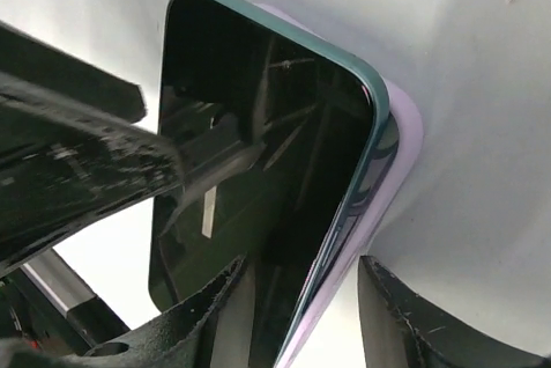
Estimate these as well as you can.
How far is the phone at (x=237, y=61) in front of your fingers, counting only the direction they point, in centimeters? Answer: The along-axis distance from the fingertips to the phone at (x=237, y=61) works out to 3.1 cm.
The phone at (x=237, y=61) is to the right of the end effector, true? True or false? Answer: false
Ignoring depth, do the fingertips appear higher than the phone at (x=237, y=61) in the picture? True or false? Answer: False.
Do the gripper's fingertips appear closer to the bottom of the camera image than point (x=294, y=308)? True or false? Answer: False.
